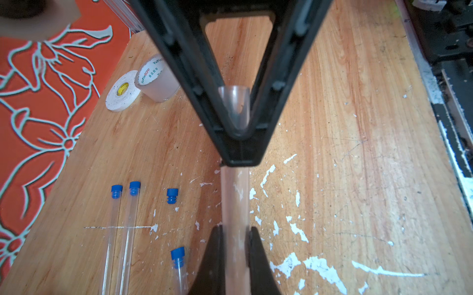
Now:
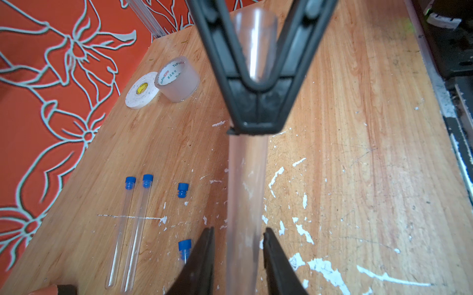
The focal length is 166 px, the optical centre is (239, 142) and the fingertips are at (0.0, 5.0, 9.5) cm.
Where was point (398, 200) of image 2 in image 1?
[390, 192]
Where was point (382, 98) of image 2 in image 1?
[370, 87]
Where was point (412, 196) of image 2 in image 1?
[403, 187]
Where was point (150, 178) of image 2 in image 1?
[137, 185]
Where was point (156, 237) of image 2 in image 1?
[148, 247]
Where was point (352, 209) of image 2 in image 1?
[345, 204]
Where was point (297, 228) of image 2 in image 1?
[291, 227]
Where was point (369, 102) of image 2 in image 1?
[358, 92]
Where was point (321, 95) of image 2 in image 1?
[309, 87]
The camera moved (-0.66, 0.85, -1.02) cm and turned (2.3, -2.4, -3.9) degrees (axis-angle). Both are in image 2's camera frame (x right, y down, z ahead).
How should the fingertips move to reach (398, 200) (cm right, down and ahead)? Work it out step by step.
In image 1: (390, 192)
Lens distortion: small
With the camera's turn undone = (390, 192) rotated by (-2.3, 2.4, 3.9) degrees = (401, 213)
Disparity in y = 213 - 200 = 13 px
Pixels from centre = 213 - 142 = 71 px
Depth = (focal length · move down - pixels from centre · move ahead) / disparity = (166 · 0.85 - 71 · (-1.02)) / 13 = (141.1 - (-72.42)) / 13 = 213.52 / 13 = 16.4 cm
Right of the camera ≈ 15.8 cm
Down from the camera ≈ 5.4 cm
From the fingertips = (right, down, depth) - fingertips = (15.8, 5.4, 16.4) - (0.0, 5.0, 9.5) = (15.8, 0.4, 6.9) cm
Between the fingers? no
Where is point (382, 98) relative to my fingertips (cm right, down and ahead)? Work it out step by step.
In image 1: (370, 87)
Lens distortion: small
With the camera's turn undone = (370, 87) rotated by (-2.3, 2.4, 3.9) degrees = (383, 102)
Disparity in y = 102 - 98 = 4 px, too small to triangulate
Depth by eye ≈ 21.5 cm
Right of the camera ≈ 18.5 cm
Down from the camera ≈ -5.4 cm
From the fingertips = (right, down, depth) - fingertips = (18.5, -5.4, 21.5) - (0.0, 5.0, 9.5) = (18.5, -10.4, 12.0) cm
Between the fingers? no
